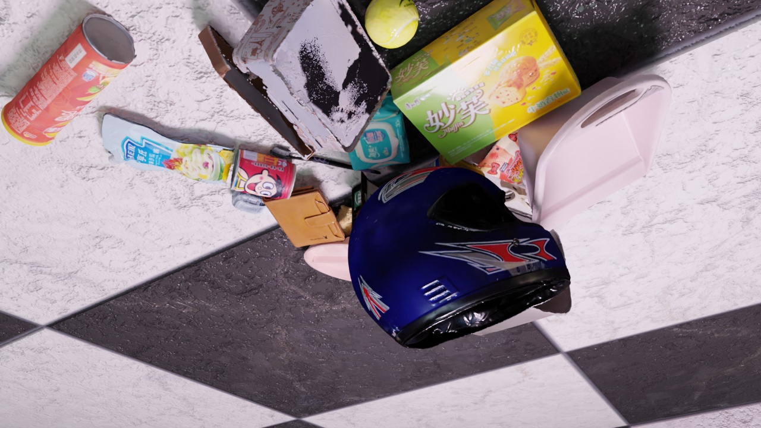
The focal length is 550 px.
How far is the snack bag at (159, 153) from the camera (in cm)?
84.9
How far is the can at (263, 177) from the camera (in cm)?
87.6
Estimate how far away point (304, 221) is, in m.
0.943
